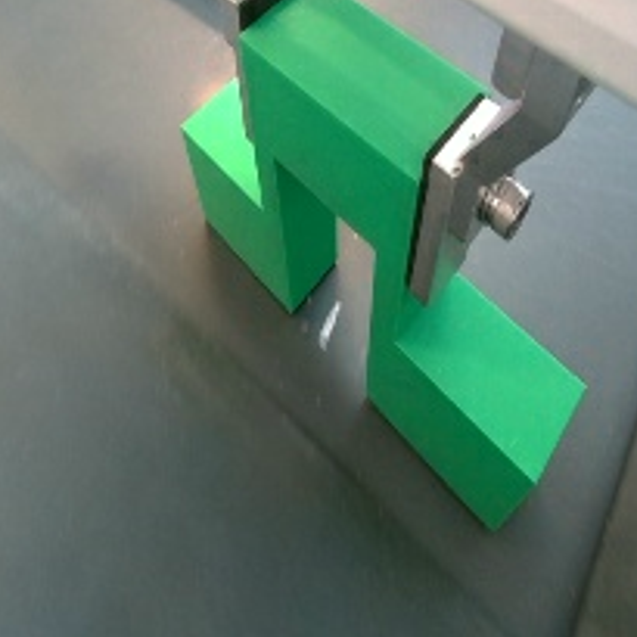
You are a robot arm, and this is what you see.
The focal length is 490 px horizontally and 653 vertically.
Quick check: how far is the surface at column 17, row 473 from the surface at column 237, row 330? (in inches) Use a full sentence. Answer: Measured point to point, the surface at column 17, row 473 and the surface at column 237, row 330 are 4.1 inches apart.
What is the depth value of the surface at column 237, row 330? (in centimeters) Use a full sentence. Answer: From the viewpoint of this photo, the surface at column 237, row 330 is 21.2 centimeters away.
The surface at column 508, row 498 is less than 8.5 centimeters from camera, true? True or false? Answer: False
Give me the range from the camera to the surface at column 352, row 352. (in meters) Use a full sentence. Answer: The surface at column 352, row 352 has a depth from the camera of 0.206 meters.
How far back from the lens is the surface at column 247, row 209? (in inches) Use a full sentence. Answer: The range from the camera to the surface at column 247, row 209 is 7.7 inches.
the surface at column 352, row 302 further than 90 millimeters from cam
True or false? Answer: True
